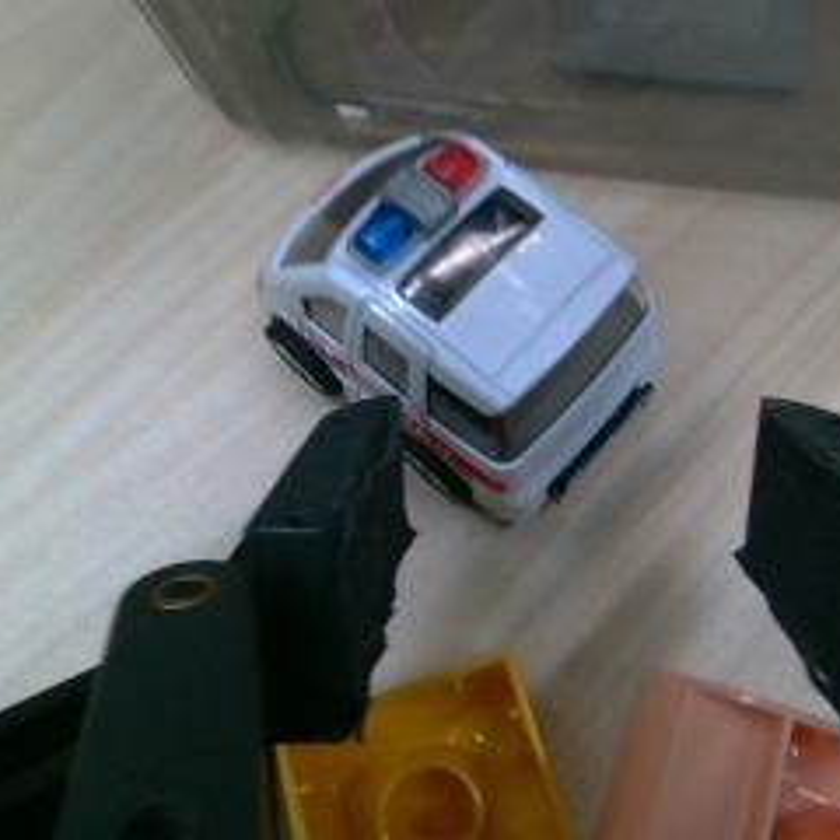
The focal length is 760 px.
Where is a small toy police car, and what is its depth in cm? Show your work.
Position in the image: (456, 299)
Opposite edges: (400, 398), (558, 202)
Size in pixels = √((558 − 400)² + (398 − 202)²) = 252 px
Physical size ≈ 3.5 cm
Distance from the camera = focal length × physical size ÷ size in pixels = 760 × 3.5 ÷ 252 = 10.6 cm
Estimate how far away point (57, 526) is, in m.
0.126
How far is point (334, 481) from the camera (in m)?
0.076
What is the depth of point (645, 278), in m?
0.140
